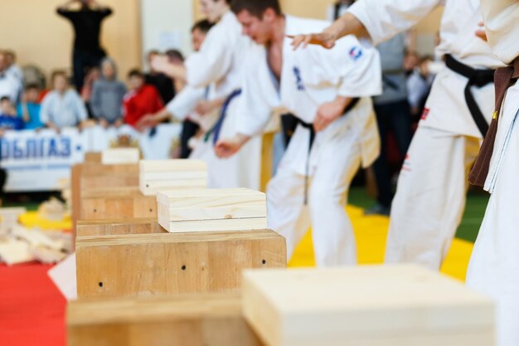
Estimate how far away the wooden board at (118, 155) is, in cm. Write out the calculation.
Opposite edges: (101, 156), (140, 155)
True size ~ 21.9 cm
Size in the image = sqrt((140 - 101)**2 + (156 - 155)**2) = 39 px
Focal length ~ 1250 px
Depth = focal length * true size / size in the image = 1250 * 21.9 / 39 = 701.9 cm
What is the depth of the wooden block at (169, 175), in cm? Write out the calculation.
Opposite edges: (138, 177), (207, 176)
True size ~ 21.7 cm
Size in the image = sqrt((207 - 138)**2 + (177 - 176)**2) = 69 px
Depth = focal length * true size / size in the image = 1250 * 21.7 / 69 = 393.1 cm
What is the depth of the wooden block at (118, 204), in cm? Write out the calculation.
Opposite edges: (80, 207), (156, 204)
True size ~ 24.2 cm
Size in the image = sqrt((156 - 80)**2 + (207 - 204)**2) = 76 px
Depth = focal length * true size / size in the image = 1250 * 24.2 / 76 = 398.0 cm
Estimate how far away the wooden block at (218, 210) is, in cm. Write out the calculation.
Opposite edges: (157, 211), (266, 208)
True size ~ 25.0 cm
Size in the image = sqrt((266 - 157)**2 + (211 - 208)**2) = 109 px
Depth = focal length * true size / size in the image = 1250 * 25.0 / 109 = 286.7 cm
